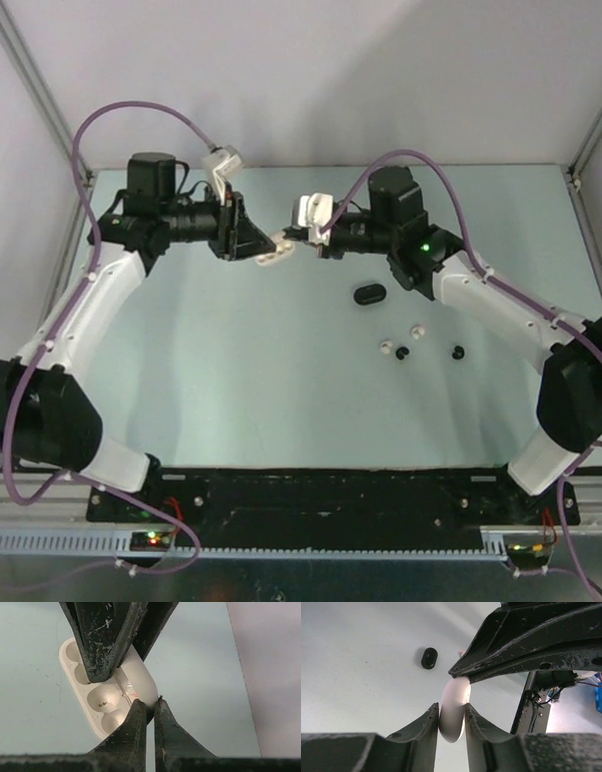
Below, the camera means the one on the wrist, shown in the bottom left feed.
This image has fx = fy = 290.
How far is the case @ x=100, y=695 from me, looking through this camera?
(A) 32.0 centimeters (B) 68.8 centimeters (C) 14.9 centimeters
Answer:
C
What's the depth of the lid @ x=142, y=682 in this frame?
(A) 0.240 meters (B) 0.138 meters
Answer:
B
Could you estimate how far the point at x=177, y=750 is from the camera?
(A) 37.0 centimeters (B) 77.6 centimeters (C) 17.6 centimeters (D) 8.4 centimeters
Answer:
D
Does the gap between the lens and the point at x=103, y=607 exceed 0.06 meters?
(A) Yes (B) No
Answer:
A
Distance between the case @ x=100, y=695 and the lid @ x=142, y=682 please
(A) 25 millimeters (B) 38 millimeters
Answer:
A
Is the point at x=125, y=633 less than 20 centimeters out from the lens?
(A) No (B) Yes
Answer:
B
